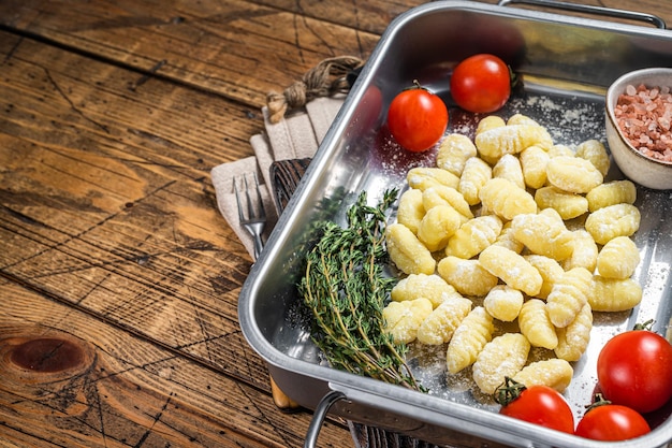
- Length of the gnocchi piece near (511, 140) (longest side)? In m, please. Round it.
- 0.04 meters.
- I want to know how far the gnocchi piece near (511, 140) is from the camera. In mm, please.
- 713 millimeters.
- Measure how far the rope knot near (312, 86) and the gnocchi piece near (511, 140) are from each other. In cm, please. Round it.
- 16 centimeters.
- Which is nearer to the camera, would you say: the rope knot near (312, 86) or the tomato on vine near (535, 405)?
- The tomato on vine.
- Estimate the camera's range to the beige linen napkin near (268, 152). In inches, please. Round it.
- 31 inches.
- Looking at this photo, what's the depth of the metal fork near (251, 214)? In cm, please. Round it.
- 74 centimeters.
